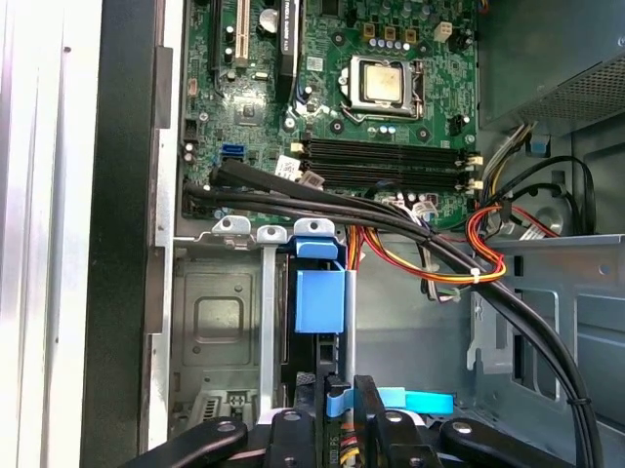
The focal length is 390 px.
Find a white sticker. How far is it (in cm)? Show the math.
Pixel: (287, 168)
Opposite edges: (276, 164), (299, 171)
Size in pixels = sqrt((299 - 276)^2 + (171 - 164)^2) = 24 px
Actual size ≈ 1.5 cm
Depth = focal length * actual size / size in pixels = 390 * 1.5 / 24 = 24.4 cm
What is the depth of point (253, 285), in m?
0.309
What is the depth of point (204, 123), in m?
0.295
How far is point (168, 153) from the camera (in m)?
0.146
